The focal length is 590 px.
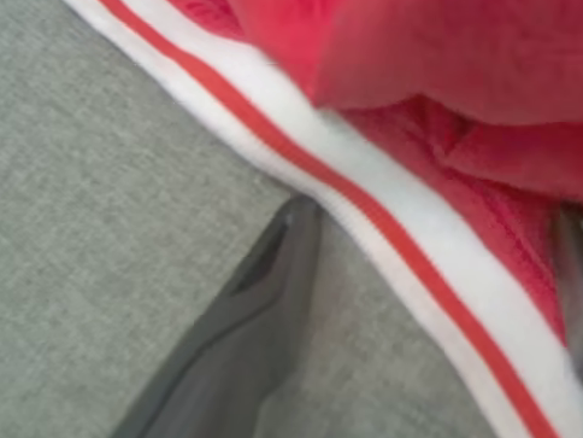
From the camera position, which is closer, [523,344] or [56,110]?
[523,344]

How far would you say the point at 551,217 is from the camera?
92mm

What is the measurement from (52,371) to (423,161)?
0.224ft

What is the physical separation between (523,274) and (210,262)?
0.051 meters

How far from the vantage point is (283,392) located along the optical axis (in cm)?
9.2

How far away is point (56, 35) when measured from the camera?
13.1 cm

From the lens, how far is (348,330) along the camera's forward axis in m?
0.093

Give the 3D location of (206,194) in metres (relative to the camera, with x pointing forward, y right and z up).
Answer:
(0.107, -0.014, 0.004)

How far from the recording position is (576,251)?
82mm

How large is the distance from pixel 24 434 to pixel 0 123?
0.193 ft

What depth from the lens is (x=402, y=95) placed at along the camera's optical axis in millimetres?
83

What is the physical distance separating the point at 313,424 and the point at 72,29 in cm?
9.3

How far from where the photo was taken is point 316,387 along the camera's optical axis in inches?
3.57

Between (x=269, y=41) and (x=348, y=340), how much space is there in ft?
0.175

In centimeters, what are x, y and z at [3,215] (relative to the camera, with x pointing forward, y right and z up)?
(11.8, -5.0, 0.1)

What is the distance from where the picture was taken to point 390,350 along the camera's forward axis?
0.295ft

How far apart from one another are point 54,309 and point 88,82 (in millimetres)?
44

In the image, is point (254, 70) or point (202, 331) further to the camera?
point (254, 70)

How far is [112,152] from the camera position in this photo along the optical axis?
11.6 cm

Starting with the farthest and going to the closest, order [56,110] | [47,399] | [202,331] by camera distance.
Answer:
1. [56,110]
2. [47,399]
3. [202,331]

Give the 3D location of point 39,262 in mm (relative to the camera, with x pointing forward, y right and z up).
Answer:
(112, -41, -7)

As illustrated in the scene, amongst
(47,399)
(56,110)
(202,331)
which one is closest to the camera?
(202,331)

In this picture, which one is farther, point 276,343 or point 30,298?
point 30,298
